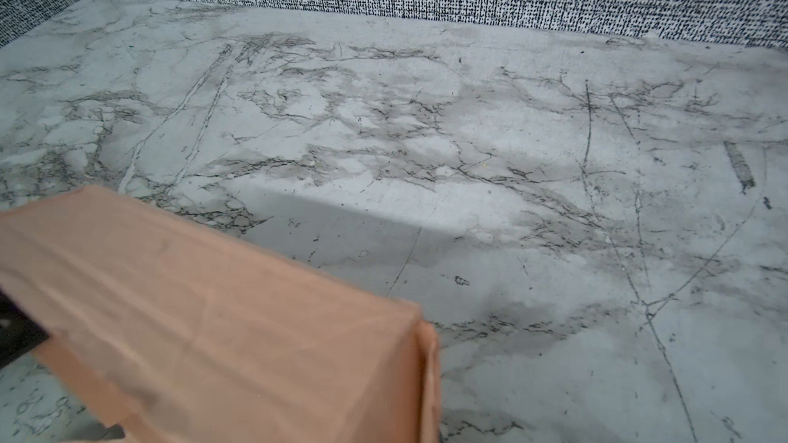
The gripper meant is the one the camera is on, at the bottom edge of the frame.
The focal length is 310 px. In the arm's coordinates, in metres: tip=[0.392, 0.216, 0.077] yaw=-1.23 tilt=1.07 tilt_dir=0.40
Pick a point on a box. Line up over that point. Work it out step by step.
Box: at (220, 338)
Where the gripper would land: (421, 441)
Error right in the image ≈ -0.045 m
Error up in the image ≈ 0.016 m
Image right, in the arm's axes = (cos(yaw), sin(yaw)) = (cos(-1.23), sin(-1.23)) = (0.334, -0.942)
Image up, in the arm's axes = (-sin(yaw), cos(yaw)) = (0.942, 0.334)
Move = error right · image right + error up · image up = -0.045 · (0.334, -0.942) + 0.016 · (0.942, 0.334) = (0.000, 0.048) m
New position = tip + move = (0.392, 0.216) + (0.000, 0.048) = (0.392, 0.264) m
Length of the move = √(0.000² + 0.048²) = 0.048 m
Lined up before the move (within 0.02 m)? 0.048 ≥ 0.02, so no
